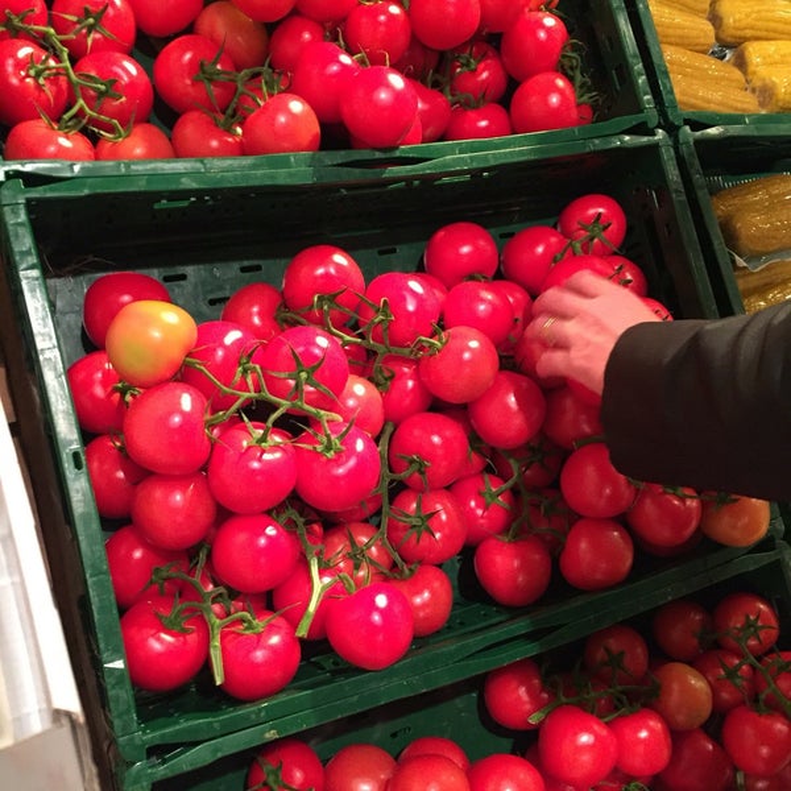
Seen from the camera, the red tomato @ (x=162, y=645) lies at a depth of 93.3cm.
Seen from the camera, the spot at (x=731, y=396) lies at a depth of 86.0cm.
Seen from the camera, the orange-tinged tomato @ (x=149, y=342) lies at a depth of 93.0cm.
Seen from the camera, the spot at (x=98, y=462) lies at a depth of 99.1cm.
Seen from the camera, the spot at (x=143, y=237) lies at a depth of 111.0cm.
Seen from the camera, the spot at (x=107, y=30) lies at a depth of 104.8cm.
